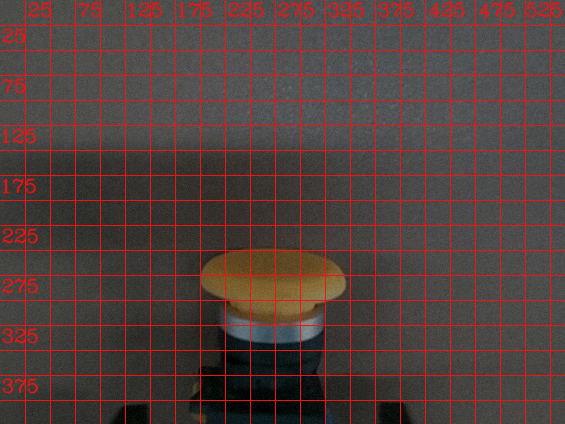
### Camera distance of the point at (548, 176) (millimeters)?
about 163 mm

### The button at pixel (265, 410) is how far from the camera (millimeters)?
about 139 mm

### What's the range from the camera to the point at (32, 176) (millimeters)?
about 157 mm

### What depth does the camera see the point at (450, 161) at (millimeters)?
about 161 mm

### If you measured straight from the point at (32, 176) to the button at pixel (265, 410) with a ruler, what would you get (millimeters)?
about 90 mm

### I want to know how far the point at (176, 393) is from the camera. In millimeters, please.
about 166 mm

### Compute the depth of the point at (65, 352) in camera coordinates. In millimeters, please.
about 163 mm

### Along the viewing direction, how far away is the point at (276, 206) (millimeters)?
about 161 mm

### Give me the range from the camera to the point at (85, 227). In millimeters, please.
about 159 mm

